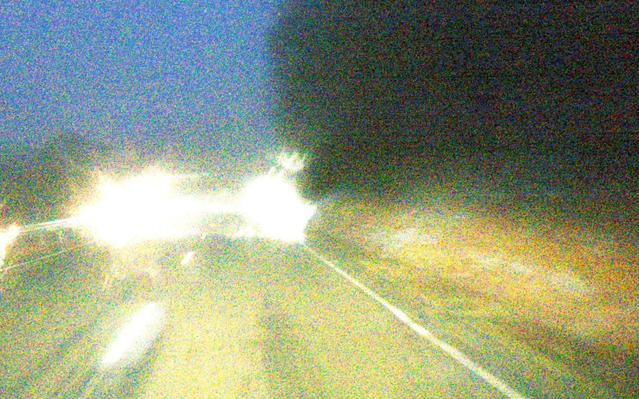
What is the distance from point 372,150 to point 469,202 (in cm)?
2492

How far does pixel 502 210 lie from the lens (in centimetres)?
1793

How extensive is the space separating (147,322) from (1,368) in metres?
3.12

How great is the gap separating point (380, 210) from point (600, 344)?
22.8 m

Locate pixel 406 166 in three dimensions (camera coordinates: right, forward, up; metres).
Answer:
(3.43, 34.99, 1.26)

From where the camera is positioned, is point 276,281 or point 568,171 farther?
point 568,171

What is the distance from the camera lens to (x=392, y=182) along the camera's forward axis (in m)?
39.1

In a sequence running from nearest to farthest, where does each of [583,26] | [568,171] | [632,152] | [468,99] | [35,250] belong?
[632,152] → [568,171] → [583,26] → [35,250] → [468,99]

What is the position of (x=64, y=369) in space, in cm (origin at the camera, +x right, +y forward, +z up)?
(-226, 765, -144)

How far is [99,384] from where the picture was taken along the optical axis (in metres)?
7.06

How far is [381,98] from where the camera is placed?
3812cm

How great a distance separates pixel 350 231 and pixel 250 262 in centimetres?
1142

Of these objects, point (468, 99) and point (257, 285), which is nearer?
point (257, 285)

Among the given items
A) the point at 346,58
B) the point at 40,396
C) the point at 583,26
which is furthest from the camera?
the point at 346,58

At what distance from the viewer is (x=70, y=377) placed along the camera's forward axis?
7.24 metres

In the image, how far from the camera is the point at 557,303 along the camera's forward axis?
11053 millimetres

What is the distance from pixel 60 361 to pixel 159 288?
21.5ft

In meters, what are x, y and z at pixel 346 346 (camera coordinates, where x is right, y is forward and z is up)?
(0.27, 9.24, -1.47)

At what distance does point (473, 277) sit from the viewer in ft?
48.9

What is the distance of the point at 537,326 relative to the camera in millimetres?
10069

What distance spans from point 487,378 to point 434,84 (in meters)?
26.3

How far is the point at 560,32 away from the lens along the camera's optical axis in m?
18.5

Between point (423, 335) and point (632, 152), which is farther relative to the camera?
point (632, 152)
